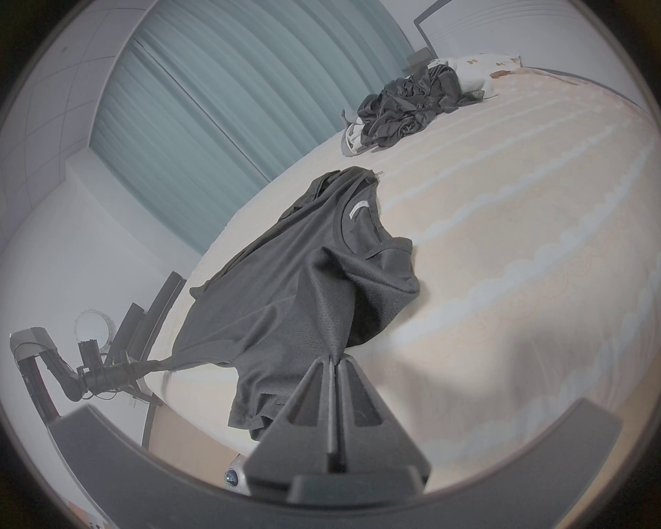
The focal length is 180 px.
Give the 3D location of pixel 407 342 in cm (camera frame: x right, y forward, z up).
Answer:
(5.1, 10.6, -5.1)

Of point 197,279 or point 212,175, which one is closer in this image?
point 197,279

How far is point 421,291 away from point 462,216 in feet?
0.27

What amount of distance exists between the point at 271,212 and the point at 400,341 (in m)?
0.54

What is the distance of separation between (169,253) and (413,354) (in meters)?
2.91

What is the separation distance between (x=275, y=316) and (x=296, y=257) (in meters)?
0.09

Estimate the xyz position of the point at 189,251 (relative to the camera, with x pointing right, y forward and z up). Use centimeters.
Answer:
(-206.7, 221.1, 19.7)

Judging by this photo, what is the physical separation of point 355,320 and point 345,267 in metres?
0.04

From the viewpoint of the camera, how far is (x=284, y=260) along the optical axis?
0.26 m

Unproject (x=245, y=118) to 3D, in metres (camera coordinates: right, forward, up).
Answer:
(-0.725, 1.179, 1.260)

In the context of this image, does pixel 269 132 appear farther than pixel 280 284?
Yes

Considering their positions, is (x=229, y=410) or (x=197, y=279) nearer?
(x=229, y=410)

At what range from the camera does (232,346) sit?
19.6 cm

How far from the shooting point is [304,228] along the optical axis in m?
0.27

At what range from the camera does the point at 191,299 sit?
0.56 meters

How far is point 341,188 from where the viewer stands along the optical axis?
0.909 feet

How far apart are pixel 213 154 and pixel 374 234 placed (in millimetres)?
1984

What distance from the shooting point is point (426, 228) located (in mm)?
153

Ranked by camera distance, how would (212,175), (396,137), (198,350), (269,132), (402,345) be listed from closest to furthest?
(402,345) < (198,350) < (396,137) < (269,132) < (212,175)

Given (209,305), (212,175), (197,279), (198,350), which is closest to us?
(198,350)

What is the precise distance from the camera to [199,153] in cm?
134.8

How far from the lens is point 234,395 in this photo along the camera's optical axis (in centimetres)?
16.1

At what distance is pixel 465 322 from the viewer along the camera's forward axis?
0.09 m
